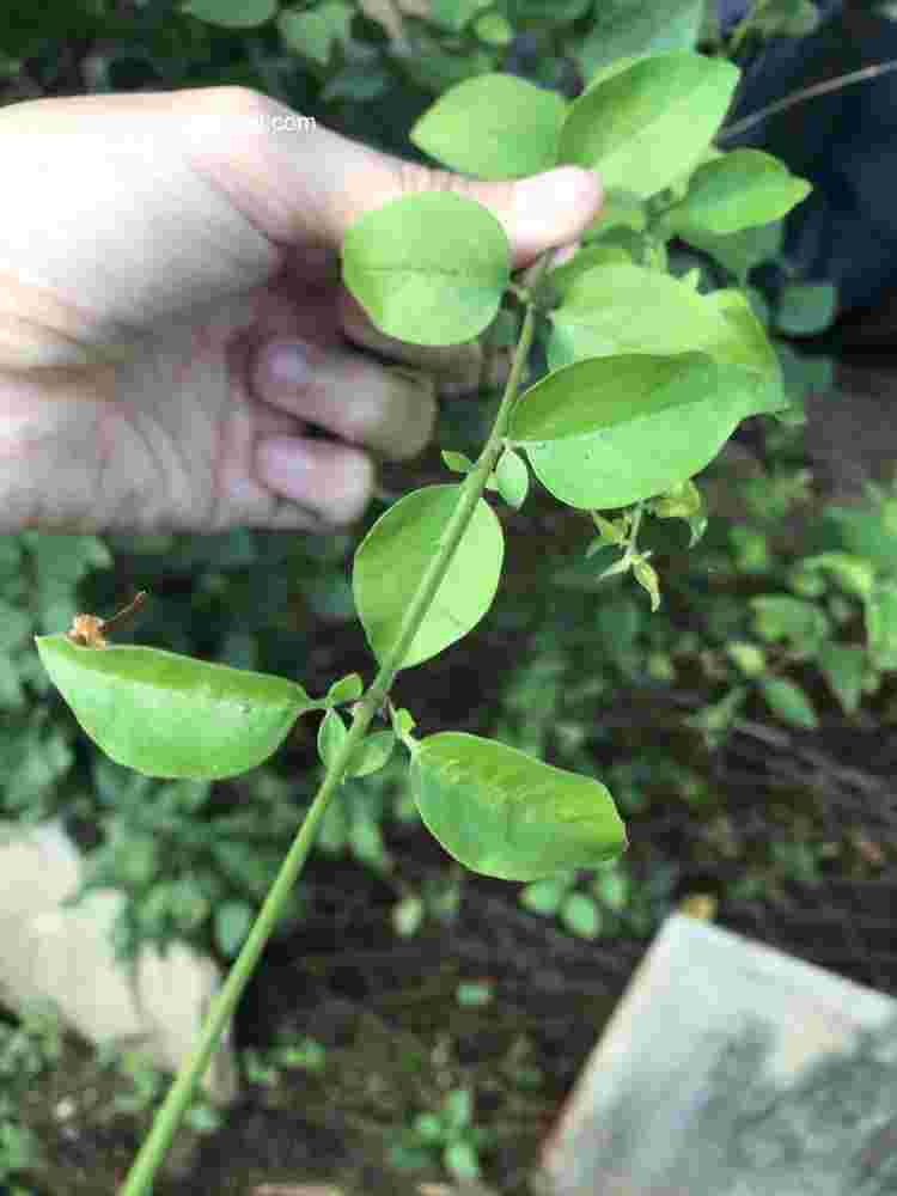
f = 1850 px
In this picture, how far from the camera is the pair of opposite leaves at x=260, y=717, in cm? The pair of opposite leaves at x=260, y=717 lies at roughly 28.7cm from the camera.
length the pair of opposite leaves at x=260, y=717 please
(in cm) Measured end to end, the pair of opposite leaves at x=260, y=717 is approximately 9.3cm.
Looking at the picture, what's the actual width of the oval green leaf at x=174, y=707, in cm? The physical width of the oval green leaf at x=174, y=707 comes out to 1.9cm.
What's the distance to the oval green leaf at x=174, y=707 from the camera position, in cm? From the viewpoint of this photo, the oval green leaf at x=174, y=707 is 28.3cm away.
